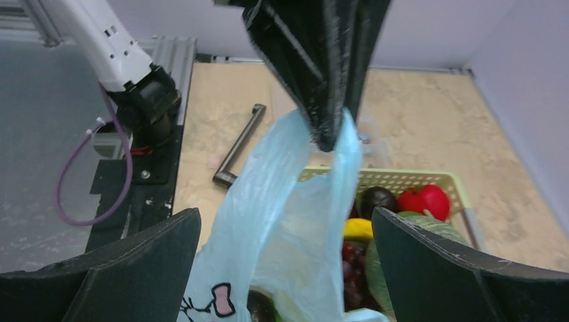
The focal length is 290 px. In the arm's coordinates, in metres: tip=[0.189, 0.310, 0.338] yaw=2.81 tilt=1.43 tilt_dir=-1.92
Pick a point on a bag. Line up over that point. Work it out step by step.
Bag: at (293, 251)
Going straight down, the gripper lands at: (274, 254)
Error right in the image: about 0.012 m
Error up in the image: about 0.001 m
Image right, in the arm's axes = (cos(yaw), sin(yaw)) = (cos(2.81), sin(2.81)) = (-0.946, 0.326)
Image up, in the arm's axes = (-sin(yaw), cos(yaw)) = (-0.326, -0.946)
Move = error right * image right + error up * image up = 0.012 * (-0.946, 0.326) + 0.001 * (-0.326, -0.946) = (-0.012, 0.003) m
New position = tip + move = (0.189, 0.310) + (-0.012, 0.003) = (0.177, 0.313) m
Length of the move = sqrt((-0.012)^2 + 0.003^2) = 0.012 m
Lined up before moving (within 0.02 m)? 0.012 < 0.02, so yes
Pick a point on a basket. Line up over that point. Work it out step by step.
Basket: at (394, 179)
Going straight down, the gripper lands at: (274, 254)
Error right in the image: about 0.208 m
Error up in the image: about 0.190 m
Image right, in the arm's axes = (cos(yaw), sin(yaw)) = (cos(2.81), sin(2.81)) = (-0.946, 0.326)
Image up, in the arm's axes = (-sin(yaw), cos(yaw)) = (-0.326, -0.946)
Move = error right * image right + error up * image up = 0.208 * (-0.946, 0.326) + 0.190 * (-0.326, -0.946) = (-0.259, -0.112) m
New position = tip + move = (0.189, 0.310) + (-0.259, -0.112) = (-0.070, 0.198) m
Length of the move = sqrt((-0.259)^2 + (-0.112)^2) = 0.282 m
Lined up before moving (within 0.02 m)? 0.282 >= 0.02, so no
